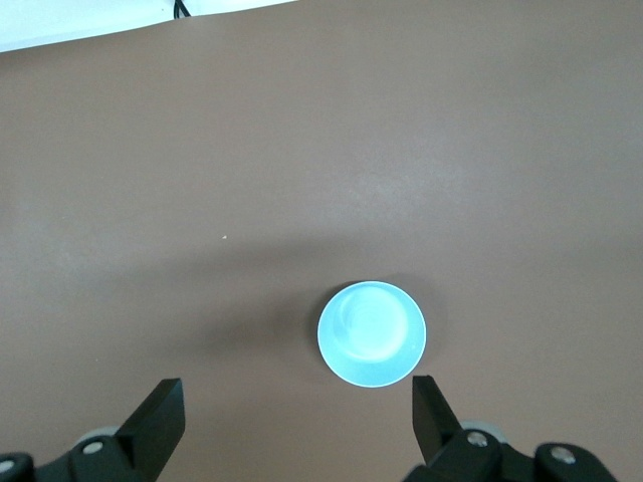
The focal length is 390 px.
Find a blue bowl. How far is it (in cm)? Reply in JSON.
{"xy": [372, 332], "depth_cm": 47.0}
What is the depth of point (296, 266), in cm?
47.2
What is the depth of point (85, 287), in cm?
48.2
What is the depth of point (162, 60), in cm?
46.7
